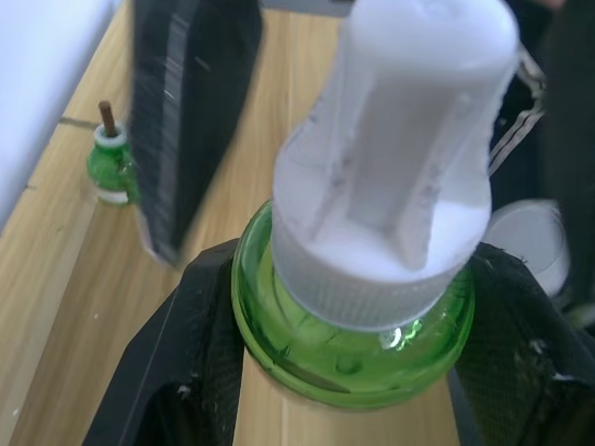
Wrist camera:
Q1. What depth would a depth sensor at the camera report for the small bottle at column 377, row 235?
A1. 5.6 centimetres.

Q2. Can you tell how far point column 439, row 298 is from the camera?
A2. It's about 6.9 centimetres away.

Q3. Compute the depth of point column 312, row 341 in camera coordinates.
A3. That's 6.9 centimetres.

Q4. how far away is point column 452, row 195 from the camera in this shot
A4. I'd say 5.5 centimetres.

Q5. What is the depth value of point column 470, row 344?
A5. I'd say 7.2 centimetres.

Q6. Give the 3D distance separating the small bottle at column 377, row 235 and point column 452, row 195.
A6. That's roughly 1.1 centimetres.

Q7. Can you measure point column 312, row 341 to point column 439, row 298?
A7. Approximately 2.1 centimetres.

